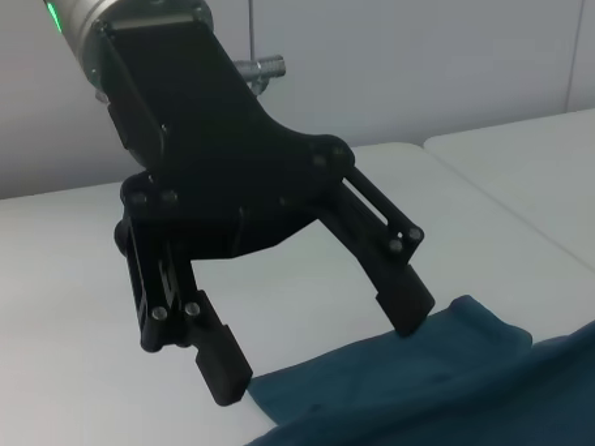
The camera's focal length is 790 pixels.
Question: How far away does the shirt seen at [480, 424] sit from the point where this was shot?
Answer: 46.2 centimeters

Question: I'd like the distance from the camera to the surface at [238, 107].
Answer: 27.9 centimeters

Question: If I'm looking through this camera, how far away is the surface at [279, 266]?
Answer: 63.3 centimeters

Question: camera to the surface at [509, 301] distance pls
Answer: 58.0 centimeters

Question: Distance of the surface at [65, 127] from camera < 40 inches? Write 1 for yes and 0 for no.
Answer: 1

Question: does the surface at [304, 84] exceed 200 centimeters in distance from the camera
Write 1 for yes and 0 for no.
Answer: 0

